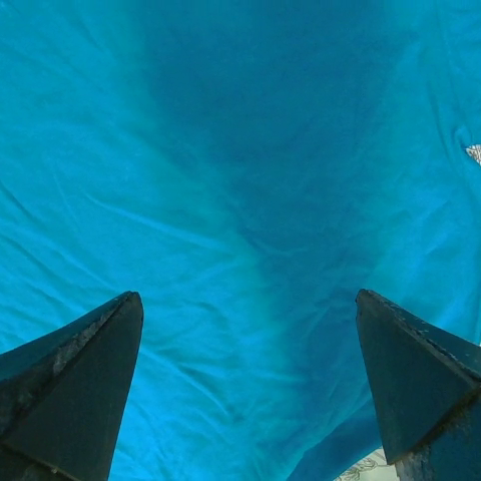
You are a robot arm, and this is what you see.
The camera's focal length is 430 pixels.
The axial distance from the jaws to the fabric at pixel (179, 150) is 12.2 centimeters.
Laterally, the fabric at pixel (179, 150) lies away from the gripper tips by 4.1 centimeters to the left.
